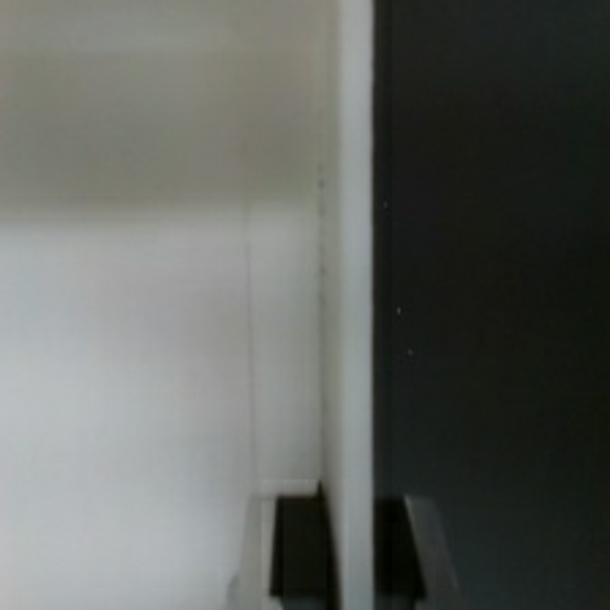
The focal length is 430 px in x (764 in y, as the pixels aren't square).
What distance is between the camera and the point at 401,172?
0.665 feet

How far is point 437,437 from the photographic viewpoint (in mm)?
219

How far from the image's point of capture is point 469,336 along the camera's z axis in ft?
0.716

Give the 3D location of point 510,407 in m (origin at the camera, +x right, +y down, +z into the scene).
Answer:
(0.106, 0.032, 0.228)

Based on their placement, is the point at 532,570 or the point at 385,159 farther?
the point at 532,570

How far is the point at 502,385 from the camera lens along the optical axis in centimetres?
22.6

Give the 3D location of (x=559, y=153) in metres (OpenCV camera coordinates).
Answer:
(0.130, -0.043, 0.224)

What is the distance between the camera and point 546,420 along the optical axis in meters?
0.233

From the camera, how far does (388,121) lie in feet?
0.653

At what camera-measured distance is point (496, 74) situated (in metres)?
0.212

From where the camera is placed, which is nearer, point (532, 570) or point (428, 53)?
point (428, 53)

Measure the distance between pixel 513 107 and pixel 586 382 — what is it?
9.6 centimetres

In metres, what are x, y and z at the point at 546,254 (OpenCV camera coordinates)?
(0.124, -0.013, 0.226)

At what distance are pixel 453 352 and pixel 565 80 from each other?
0.323 ft

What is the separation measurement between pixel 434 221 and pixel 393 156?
28 mm

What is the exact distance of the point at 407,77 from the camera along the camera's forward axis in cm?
20.0

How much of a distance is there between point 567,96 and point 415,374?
0.115 metres

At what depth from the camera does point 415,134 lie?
0.203 meters

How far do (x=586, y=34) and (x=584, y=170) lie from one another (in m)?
0.039
